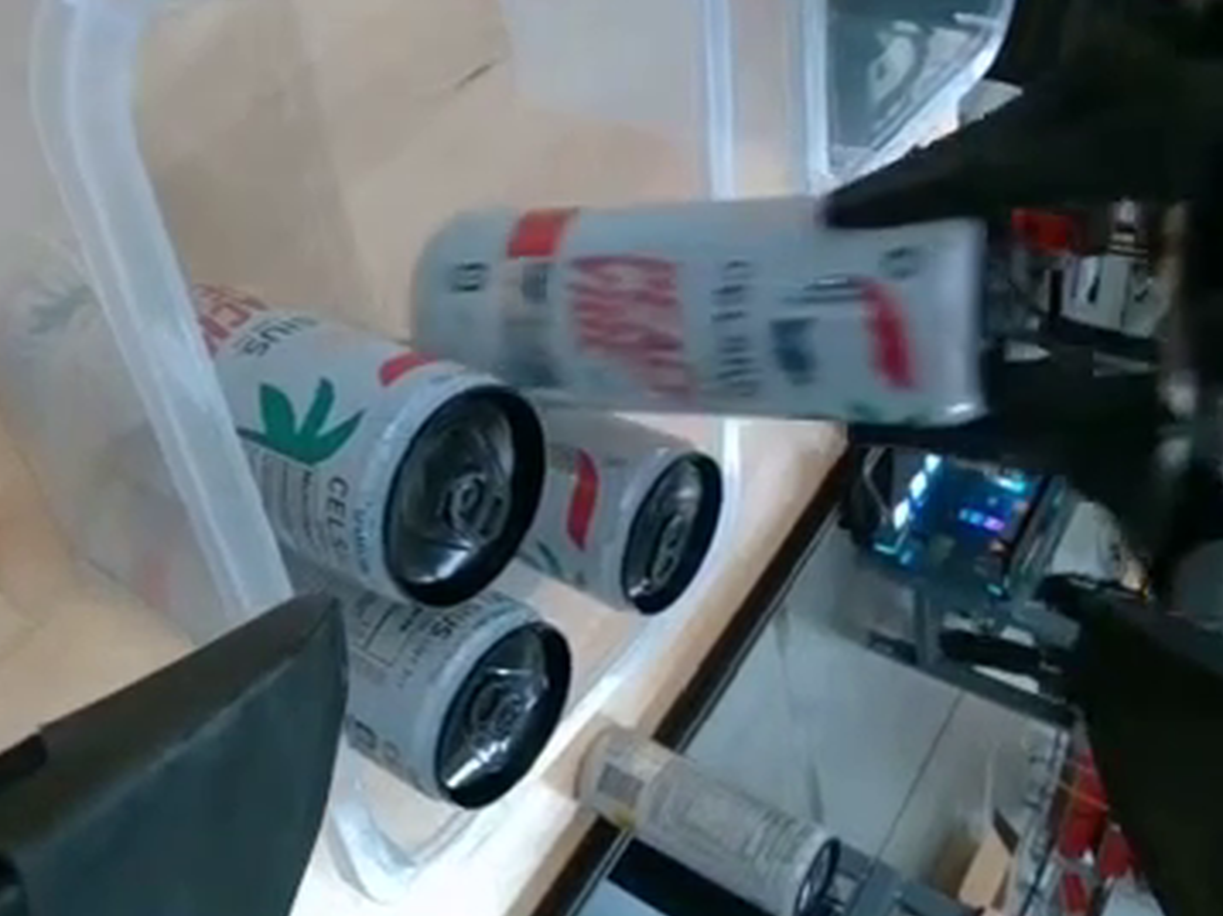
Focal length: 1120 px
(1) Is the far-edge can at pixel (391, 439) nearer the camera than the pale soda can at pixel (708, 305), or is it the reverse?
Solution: far-edge can
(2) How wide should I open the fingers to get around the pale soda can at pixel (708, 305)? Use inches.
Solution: 2
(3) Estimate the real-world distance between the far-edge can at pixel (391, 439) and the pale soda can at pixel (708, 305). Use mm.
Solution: 90
